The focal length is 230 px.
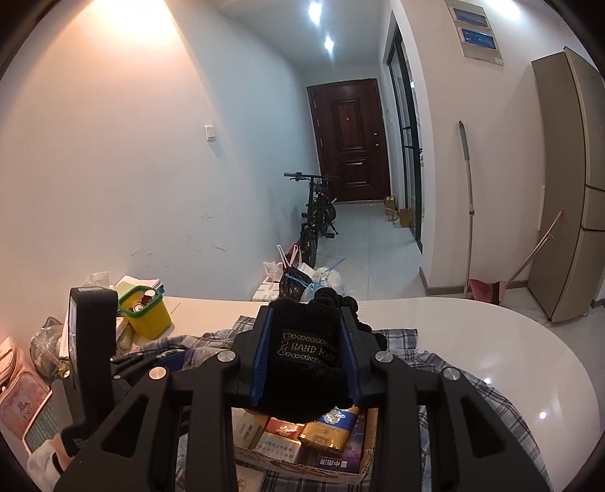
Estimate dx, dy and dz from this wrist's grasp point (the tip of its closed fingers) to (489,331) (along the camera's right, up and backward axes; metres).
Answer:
(0.361, -0.114, -0.189)

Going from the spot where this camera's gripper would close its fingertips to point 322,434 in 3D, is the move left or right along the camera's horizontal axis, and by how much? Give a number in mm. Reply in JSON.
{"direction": "right", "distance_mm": 23}

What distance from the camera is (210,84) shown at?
1082 millimetres

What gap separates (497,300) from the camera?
111.2 cm

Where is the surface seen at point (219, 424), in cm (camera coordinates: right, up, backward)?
(-2.2, -4.6, -4.7)

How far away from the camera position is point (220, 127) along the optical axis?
1.239m

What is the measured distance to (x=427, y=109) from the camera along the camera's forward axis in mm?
1028

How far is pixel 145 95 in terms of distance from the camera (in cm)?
66.6

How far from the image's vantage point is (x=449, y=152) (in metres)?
1.064

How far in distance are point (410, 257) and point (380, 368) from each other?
2.221 metres

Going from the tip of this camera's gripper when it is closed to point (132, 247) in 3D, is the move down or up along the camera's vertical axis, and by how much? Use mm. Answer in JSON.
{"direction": "up", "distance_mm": 58}

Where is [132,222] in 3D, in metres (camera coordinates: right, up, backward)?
(-0.653, 0.118, -0.722)

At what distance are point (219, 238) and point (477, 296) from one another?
1.687 meters

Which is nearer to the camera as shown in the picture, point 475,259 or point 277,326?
point 277,326

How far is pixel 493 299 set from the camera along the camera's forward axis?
1156mm

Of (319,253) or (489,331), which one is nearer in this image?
(489,331)

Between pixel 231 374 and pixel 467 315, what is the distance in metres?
0.486

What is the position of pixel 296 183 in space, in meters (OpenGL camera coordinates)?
(-0.061, 0.807, -2.644)

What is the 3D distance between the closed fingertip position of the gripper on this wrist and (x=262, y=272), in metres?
1.694

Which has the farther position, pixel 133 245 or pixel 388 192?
pixel 388 192

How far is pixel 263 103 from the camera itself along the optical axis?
1796 mm

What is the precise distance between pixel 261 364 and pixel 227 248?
1.361m

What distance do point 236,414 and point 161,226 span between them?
0.890 meters

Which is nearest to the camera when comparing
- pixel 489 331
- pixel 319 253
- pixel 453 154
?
pixel 489 331

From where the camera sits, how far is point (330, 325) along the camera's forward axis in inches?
4.18

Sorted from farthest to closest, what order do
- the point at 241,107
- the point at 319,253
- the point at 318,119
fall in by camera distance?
the point at 318,119, the point at 319,253, the point at 241,107

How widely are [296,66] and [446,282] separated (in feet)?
11.537
